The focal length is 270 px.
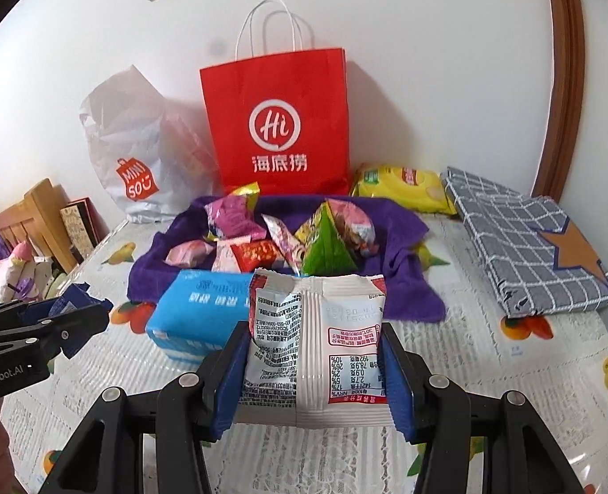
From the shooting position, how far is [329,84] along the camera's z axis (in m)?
0.339

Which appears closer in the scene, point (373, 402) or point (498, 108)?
point (373, 402)

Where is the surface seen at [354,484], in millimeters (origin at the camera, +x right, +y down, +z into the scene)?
(36, 173, 141)

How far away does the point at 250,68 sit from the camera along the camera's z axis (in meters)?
0.342

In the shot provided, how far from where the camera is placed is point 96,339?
0.270 meters

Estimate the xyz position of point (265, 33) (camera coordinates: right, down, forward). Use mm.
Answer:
(-73, -387, 379)

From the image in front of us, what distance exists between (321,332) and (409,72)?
1.603ft

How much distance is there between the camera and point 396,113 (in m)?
0.448

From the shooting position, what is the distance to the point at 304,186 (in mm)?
446

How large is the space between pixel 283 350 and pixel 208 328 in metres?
0.135

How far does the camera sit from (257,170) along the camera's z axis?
45.0 cm

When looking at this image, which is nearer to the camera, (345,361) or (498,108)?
(345,361)

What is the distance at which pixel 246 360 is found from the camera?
9.8cm

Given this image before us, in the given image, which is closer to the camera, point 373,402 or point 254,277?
point 373,402

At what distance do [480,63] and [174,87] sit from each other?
1.992 ft

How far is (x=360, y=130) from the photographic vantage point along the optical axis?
48.1 centimetres

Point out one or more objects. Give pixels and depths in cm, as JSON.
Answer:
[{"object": "white sachet", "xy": [313, 347], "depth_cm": 9.9}]

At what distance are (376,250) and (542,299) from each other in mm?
226
